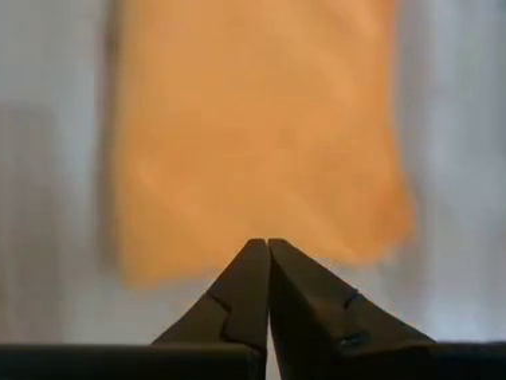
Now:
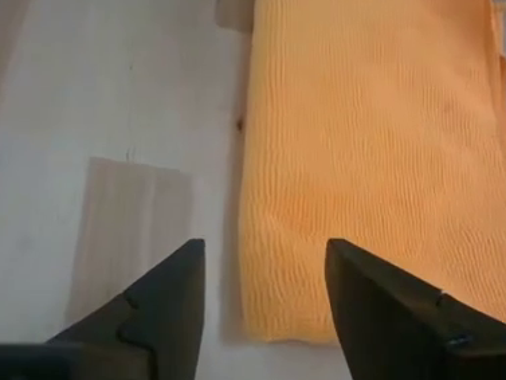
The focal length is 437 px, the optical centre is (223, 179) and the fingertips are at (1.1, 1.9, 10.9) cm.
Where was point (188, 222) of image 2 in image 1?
[53, 151]
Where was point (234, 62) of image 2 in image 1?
out of view
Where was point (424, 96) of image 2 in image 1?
[315, 11]
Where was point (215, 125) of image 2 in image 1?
[80, 40]
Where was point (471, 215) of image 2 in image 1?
[339, 138]
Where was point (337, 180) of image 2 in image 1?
[219, 116]
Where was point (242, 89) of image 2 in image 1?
out of view
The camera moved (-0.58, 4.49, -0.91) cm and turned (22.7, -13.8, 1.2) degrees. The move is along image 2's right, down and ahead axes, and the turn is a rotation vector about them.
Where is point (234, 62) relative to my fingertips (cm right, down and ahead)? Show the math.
Same point in image 1: out of view, so can't triangulate
Estimated depth: about 19.2 cm
Right of the camera = (x - centre x) * depth / focal length = (234 - 223) * 19.2 / 437 = 0.5 cm
Down from the camera = (y - centre y) * depth / focal length = (62 - 179) * 19.2 / 437 = -5.1 cm
Offset = (right, down, depth) - fingertips = (0.5, -5.1, 19.2) - (1.1, 1.9, 10.9) = (-0.6, -7.0, 8.3) cm
Between the fingers? no
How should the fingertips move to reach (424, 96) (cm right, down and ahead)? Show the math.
Same point in image 1: (315, 11)
Lens distortion: small
With the camera's turn undone = (315, 11) rotated by (-22.7, 13.8, -1.2) degrees = (421, 184)
Shift in y = 184 - 96 = 88 px
Pixels from centre = 184 - 179 = 5 px
Depth = (focal length * move down - pixels from centre * move ahead) / shift = (437 * 4.49 - 5 * (-0.91)) / 88 = (1962.13 - (-4.55)) / 88 = 1966.68 / 88 = 22.3 cm
Right of the camera: about 10.4 cm
Down from the camera: about -4.3 cm
Offset = (right, down, depth) - fingertips = (10.4, -4.3, 22.3) - (1.1, 1.9, 10.9) = (9.3, -6.2, 11.4) cm
Between the fingers? no
